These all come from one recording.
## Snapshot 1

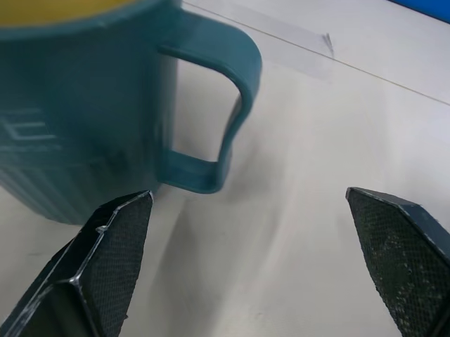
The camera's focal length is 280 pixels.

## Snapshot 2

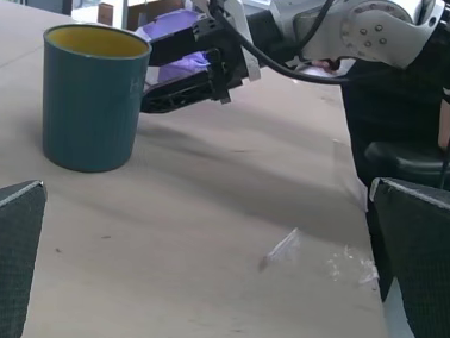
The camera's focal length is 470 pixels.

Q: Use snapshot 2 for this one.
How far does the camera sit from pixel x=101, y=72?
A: ~11.6 inches
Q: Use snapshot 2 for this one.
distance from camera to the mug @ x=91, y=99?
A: ~12.0 inches
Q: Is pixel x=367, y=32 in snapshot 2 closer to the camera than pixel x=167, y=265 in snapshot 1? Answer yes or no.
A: no
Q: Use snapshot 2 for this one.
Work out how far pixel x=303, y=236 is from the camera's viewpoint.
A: ~13.3 inches
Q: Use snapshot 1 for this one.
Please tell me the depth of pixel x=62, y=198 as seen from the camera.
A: ~3.8 inches
